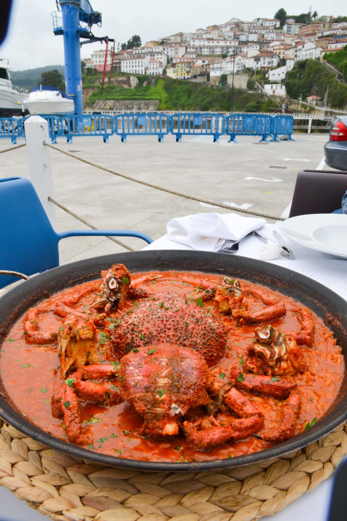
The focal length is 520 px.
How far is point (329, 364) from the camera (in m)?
1.925
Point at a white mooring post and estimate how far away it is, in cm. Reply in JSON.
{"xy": [40, 163], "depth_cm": 360.6}
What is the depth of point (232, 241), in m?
2.669
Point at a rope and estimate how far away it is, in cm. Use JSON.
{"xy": [164, 189], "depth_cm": 352.3}
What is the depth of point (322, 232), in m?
2.593
